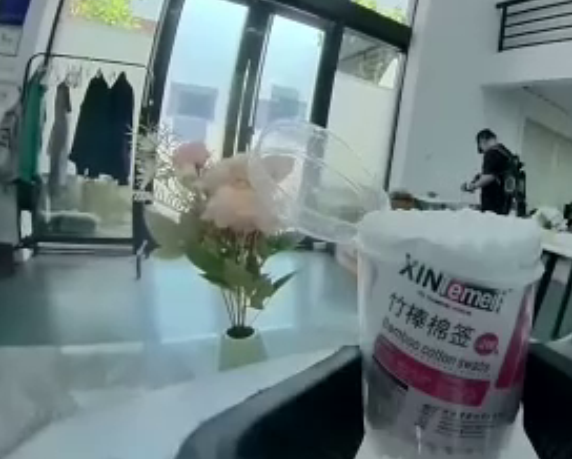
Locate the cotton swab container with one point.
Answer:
(442, 340)

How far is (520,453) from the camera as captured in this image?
0.858 ft

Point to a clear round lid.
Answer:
(316, 186)

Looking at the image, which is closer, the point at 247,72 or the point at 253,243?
the point at 253,243

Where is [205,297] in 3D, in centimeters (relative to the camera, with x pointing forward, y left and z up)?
(231.2, 55.3, -45.3)

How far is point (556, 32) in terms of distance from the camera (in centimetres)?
232.2

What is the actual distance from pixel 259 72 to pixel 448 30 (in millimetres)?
2288

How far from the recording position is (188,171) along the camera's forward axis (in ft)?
1.09

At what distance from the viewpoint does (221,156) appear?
300.8 centimetres

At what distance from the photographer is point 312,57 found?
9.825ft

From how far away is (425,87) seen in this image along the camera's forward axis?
3134 millimetres

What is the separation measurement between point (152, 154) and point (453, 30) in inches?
160.04

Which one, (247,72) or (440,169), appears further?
(440,169)

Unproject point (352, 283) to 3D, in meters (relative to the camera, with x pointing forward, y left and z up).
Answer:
(2.667, -0.527, -0.454)

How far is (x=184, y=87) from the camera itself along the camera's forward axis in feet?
9.08

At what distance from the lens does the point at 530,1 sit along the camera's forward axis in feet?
8.39

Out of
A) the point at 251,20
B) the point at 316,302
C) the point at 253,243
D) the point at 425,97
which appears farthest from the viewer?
the point at 425,97

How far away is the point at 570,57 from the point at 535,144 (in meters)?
2.28

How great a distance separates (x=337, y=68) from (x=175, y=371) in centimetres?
294.9
